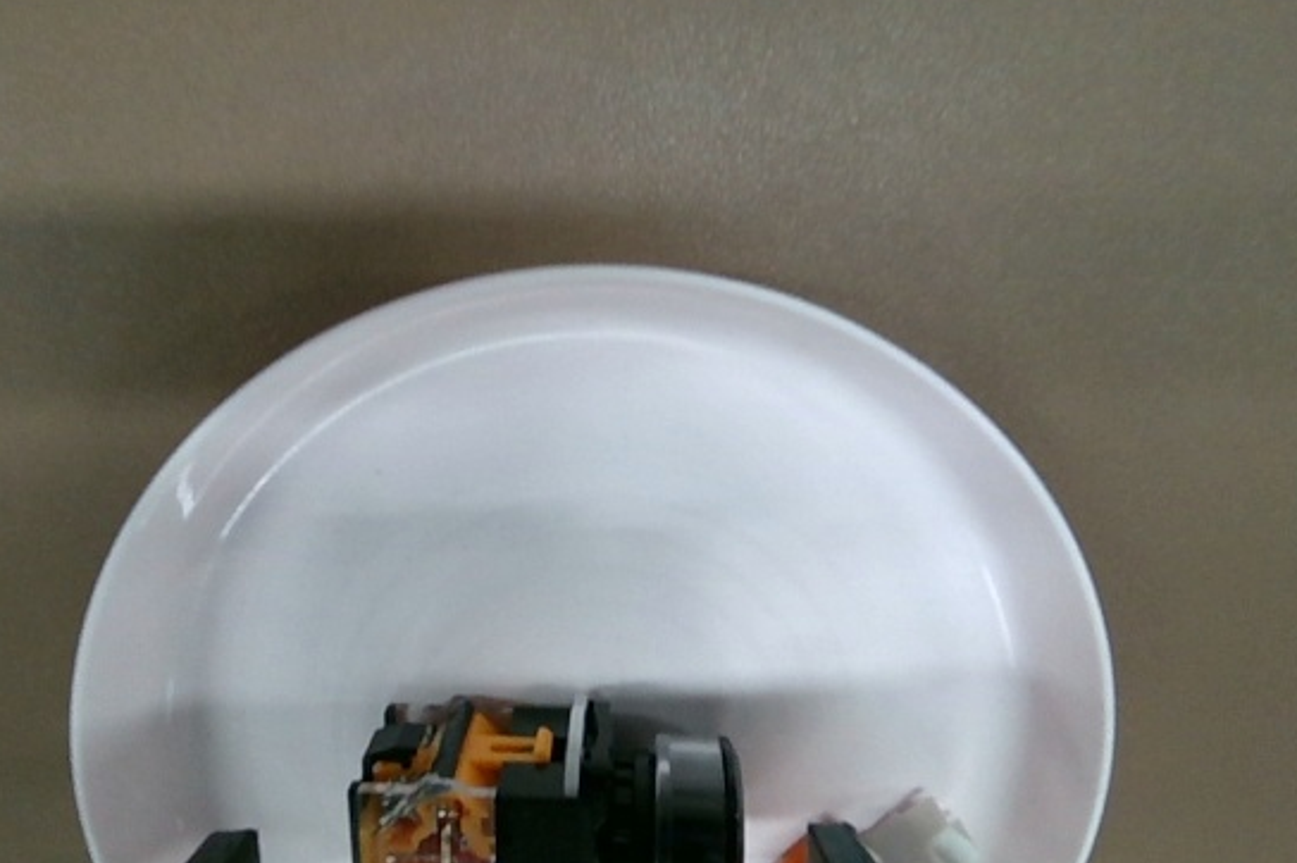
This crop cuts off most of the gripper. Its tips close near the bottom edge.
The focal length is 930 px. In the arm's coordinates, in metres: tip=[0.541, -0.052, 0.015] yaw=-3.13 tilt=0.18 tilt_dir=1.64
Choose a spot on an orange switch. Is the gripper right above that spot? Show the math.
Orange switch: pixel (518, 826)
Where the gripper would land: (533, 842)
Gap right in the image ≈ -0.002 m
Gap up in the image ≈ 0.010 m
Image right, in the arm's axes = (cos(yaw), sin(yaw)) = (cos(-3.13), sin(-3.13)) = (-1.000, -0.012)
Image up, in the arm's axes = (-sin(yaw), cos(yaw)) = (0.012, -1.000)
Move = gap right · image right + gap up · image up = -0.002 · (-1.000, -0.012) + 0.010 · (0.012, -1.000) = (0.002, -0.010) m
New position = tip + move = (0.541, -0.052) + (0.002, -0.010) = (0.543, -0.062) m
Length of the move = √(0.002² + (-0.010)²) = 0.010 m
Lined up (within 0.02 m)? 0.010 < 0.02, so yes
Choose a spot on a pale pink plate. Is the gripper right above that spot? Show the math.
Pale pink plate: pixel (613, 504)
Where the gripper would land: (533, 842)
Gap right in the image ≈ 0.015 m
Gap up in the image ≈ 0.057 m
Image right, in the arm's axes = (cos(yaw), sin(yaw)) = (cos(-3.13), sin(-3.13)) = (-1.000, -0.012)
Image up, in the arm's axes = (-sin(yaw), cos(yaw)) = (0.012, -1.000)
Move = gap right · image right + gap up · image up = 0.015 · (-1.000, -0.012) + 0.057 · (0.012, -1.000) = (-0.014, -0.057) m
New position = tip + move = (0.541, -0.052) + (-0.014, -0.057) = (0.527, -0.109) m
Length of the move = √((-0.014)² + (-0.057)²) = 0.059 m
Lined up (within 0.02 m)? 0.059 ≥ 0.02, so no
